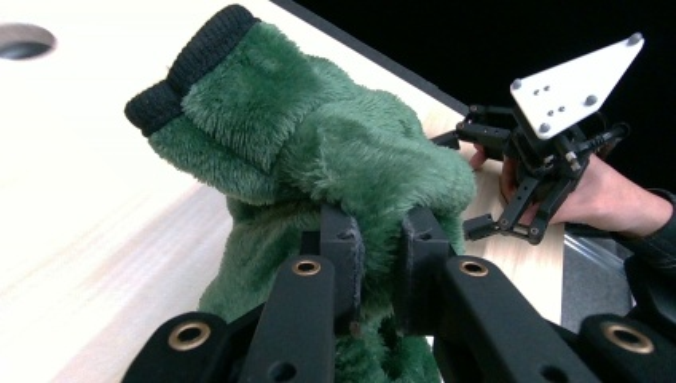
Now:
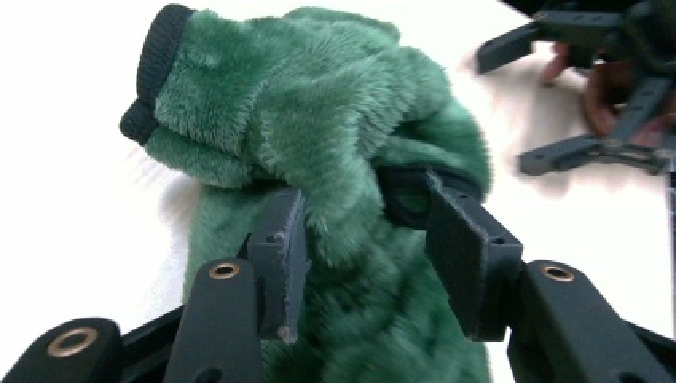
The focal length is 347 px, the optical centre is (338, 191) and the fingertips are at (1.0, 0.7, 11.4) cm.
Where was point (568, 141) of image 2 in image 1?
[478, 218]
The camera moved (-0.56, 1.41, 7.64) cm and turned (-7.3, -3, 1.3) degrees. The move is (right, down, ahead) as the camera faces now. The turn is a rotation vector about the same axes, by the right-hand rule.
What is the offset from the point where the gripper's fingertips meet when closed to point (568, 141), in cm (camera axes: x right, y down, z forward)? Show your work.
In image 1: (478, 218)
Lens distortion: small
Without the rotation = (478, 218) rotated by (7.3, 3, -1.3) degrees = (500, 170)
Parallax in x = 500 − 568 = -68 px
Pixels from centre = 500 − 338 = 162 px
Depth = (focal length × move right − pixels from centre × move ahead) / parallax = (347 × (-0.56) − 162 × 7.64) / (-68) = (-194.32 − 1237.68) / (-68) = -1432 / (-68) = 21.1 cm
Right of the camera ≈ 14.2 cm
Down from the camera ≈ -3.1 cm
Offset = (right, down, depth) − fingertips = (14.2, -3.1, 21.1) − (1.0, 0.7, 11.4) = (13.2, -3.8, 9.7) cm
Between the fingers? no
